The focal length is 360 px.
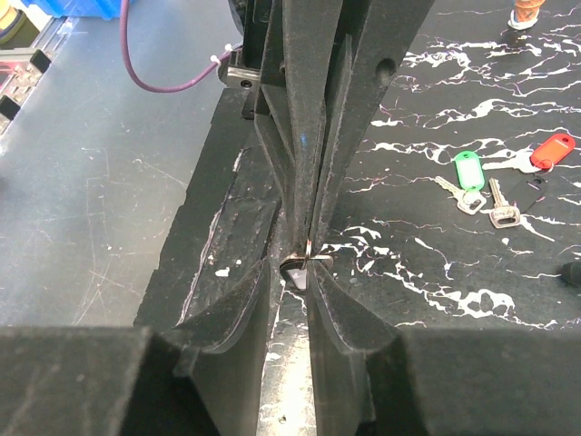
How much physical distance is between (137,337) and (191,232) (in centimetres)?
38.5

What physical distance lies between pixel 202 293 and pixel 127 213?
0.516 feet

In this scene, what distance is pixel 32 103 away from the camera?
0.602 metres

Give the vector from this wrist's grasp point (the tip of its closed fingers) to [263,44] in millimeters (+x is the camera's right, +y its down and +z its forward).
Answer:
(-11, -104, 19)

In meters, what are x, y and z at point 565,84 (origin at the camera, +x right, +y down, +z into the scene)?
(0.297, -0.149, 0.381)

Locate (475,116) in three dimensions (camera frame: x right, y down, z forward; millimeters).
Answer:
(203, -115, 388)

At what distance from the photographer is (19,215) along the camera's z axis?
0.485 meters

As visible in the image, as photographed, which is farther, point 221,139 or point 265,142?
point 221,139

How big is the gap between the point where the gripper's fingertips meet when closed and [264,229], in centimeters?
24.3

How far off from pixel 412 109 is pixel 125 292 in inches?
15.17

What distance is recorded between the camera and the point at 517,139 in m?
0.365

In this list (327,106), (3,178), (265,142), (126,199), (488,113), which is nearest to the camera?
(327,106)

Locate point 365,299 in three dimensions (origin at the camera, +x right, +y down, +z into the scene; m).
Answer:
(0.069, 0.072, 0.330)

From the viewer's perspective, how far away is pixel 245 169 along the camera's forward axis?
431 mm

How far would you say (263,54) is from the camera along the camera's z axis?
0.156 meters

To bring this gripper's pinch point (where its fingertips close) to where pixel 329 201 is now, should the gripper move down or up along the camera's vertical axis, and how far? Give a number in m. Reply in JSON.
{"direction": "up", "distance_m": 0.028}

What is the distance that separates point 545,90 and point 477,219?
17.7cm

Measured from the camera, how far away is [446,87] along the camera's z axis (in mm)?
414

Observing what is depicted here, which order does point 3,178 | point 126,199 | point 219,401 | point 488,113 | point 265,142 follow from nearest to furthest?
1. point 219,401
2. point 265,142
3. point 488,113
4. point 126,199
5. point 3,178

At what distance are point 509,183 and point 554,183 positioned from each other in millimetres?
39

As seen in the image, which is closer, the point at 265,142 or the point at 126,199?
the point at 265,142

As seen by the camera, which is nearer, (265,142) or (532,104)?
(265,142)

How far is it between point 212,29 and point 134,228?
35.4cm

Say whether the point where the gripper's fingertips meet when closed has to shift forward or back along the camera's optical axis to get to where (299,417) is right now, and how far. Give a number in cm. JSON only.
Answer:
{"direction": "forward", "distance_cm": 15.0}

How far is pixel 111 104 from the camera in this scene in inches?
21.48

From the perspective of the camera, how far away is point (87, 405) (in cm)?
2.9

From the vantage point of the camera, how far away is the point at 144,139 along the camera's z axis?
49.3cm
